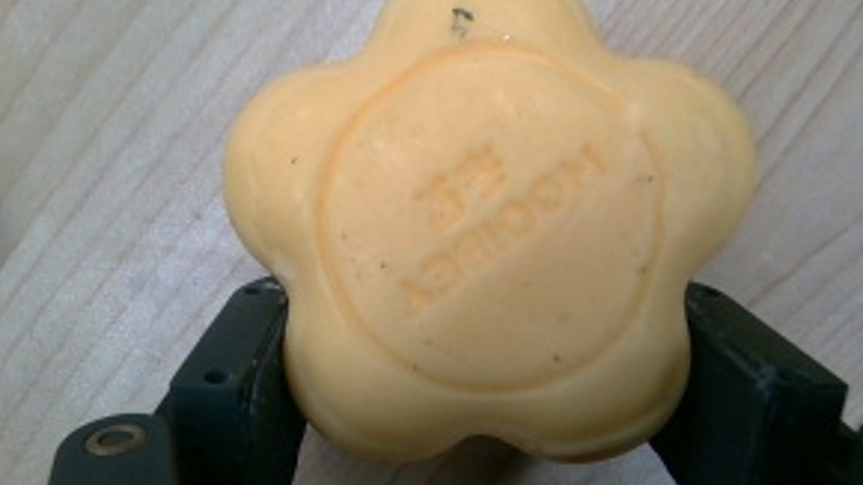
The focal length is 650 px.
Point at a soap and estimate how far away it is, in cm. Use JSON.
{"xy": [489, 180], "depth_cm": 6.2}
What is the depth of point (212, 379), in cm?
6.9
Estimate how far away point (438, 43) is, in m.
0.063
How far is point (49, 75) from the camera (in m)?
0.107
